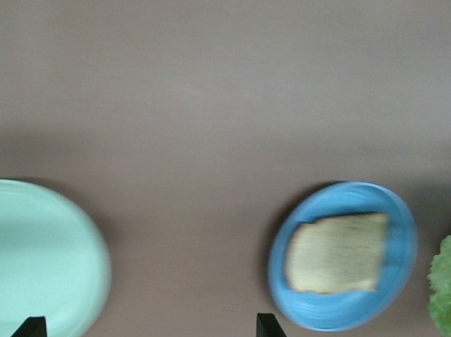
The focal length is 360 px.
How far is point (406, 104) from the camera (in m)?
0.437
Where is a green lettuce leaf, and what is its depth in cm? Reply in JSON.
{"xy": [448, 265], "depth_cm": 45.5}
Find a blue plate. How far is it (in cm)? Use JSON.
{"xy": [332, 312], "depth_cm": 46.2}
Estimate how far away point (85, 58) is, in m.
0.346
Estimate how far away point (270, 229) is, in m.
0.433
